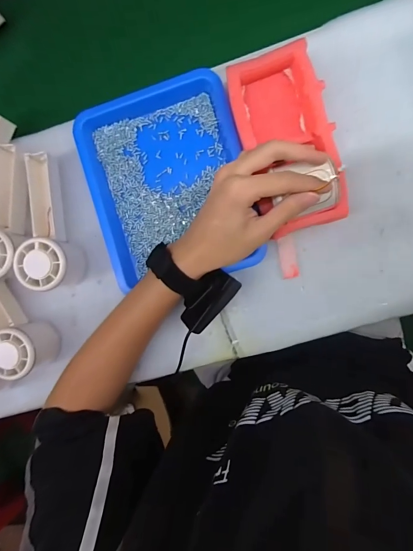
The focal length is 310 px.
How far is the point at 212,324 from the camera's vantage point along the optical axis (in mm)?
381

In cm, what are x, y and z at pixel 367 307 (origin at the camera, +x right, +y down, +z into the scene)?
(18.5, 3.7, 36.0)

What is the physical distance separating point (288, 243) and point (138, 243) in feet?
0.582

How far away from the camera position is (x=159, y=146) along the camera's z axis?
1.210 feet

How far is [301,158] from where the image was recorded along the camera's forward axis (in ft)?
0.907

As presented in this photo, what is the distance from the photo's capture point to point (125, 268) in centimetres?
36.9

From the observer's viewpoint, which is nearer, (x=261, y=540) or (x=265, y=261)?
(x=261, y=540)

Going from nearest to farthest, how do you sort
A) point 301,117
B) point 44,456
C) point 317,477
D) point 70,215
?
point 317,477
point 44,456
point 301,117
point 70,215

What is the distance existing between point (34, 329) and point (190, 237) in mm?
213

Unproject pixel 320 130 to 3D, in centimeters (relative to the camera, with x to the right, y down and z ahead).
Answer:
(11.4, -14.5, 31.4)

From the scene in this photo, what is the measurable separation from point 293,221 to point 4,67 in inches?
17.82

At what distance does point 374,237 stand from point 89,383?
34.7 cm

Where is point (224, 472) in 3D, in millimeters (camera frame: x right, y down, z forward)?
(15, 168, 268)

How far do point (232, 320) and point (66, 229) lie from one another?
22.8 cm

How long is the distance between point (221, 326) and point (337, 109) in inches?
10.95

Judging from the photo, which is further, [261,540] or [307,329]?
[307,329]

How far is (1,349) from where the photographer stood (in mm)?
344

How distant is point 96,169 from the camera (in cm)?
36.5

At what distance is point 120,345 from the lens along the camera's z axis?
1.059 feet

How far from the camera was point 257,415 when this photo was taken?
0.332 metres

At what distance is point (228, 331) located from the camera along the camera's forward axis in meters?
0.379

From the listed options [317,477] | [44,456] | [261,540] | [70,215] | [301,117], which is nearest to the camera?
[261,540]

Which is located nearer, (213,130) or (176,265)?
(176,265)
